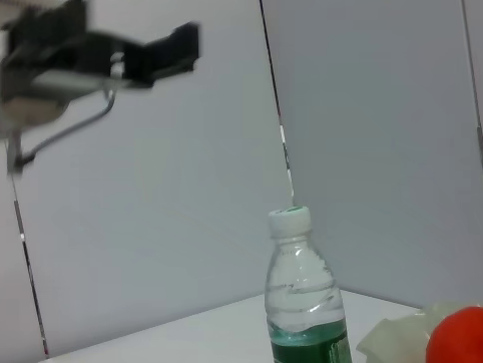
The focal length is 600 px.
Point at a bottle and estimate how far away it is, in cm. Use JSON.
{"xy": [304, 301], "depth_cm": 44.1}
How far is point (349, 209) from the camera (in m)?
0.846
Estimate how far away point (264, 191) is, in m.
0.956
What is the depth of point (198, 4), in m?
0.909
